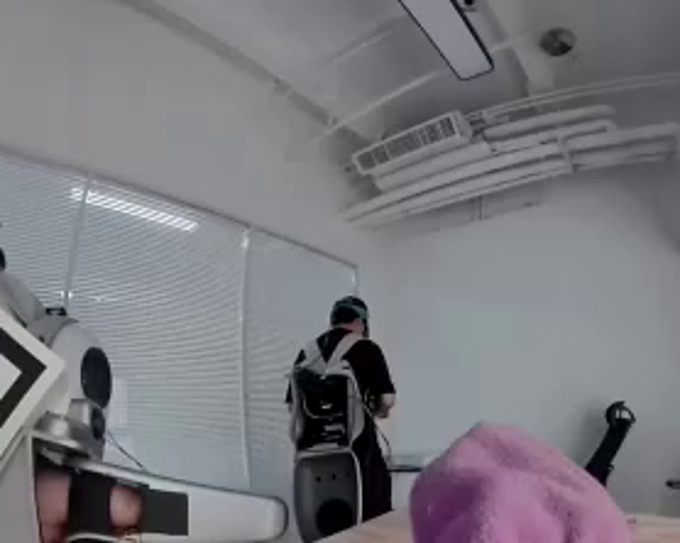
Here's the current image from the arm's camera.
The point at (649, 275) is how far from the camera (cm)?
197.4 cm.
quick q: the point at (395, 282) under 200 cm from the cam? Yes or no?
No.
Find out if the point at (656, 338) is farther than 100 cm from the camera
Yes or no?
Yes.
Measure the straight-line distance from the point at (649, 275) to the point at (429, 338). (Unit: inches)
71.7 in.
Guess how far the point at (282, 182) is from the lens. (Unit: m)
3.175 m.
